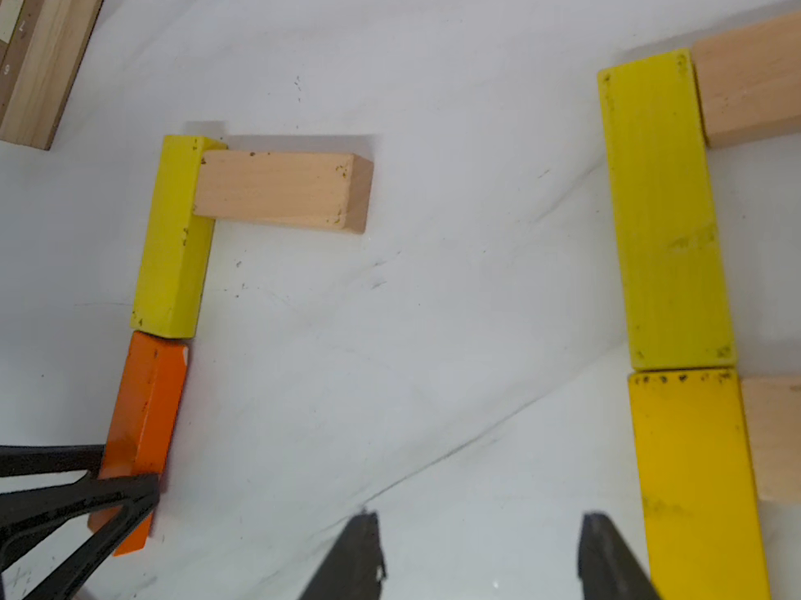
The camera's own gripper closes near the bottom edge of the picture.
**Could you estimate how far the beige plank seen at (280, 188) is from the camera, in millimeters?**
About 229 mm

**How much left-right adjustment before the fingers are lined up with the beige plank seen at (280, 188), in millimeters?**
Left: 83 mm

